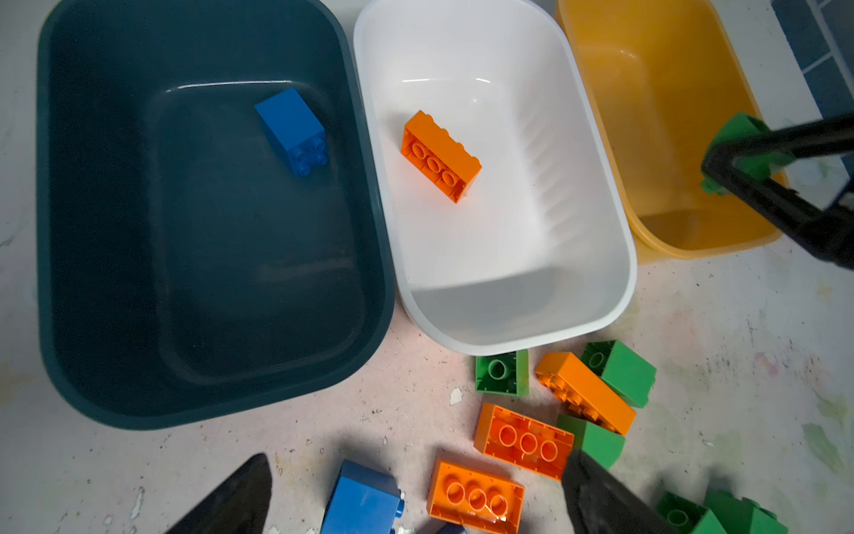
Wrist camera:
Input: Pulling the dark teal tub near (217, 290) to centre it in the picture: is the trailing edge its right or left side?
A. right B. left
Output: B.
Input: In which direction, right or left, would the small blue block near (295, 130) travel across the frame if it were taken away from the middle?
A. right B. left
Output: B.
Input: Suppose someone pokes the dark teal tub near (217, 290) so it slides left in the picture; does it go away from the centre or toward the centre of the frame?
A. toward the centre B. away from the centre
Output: B.
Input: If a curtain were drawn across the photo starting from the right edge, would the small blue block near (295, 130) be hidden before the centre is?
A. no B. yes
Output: A.
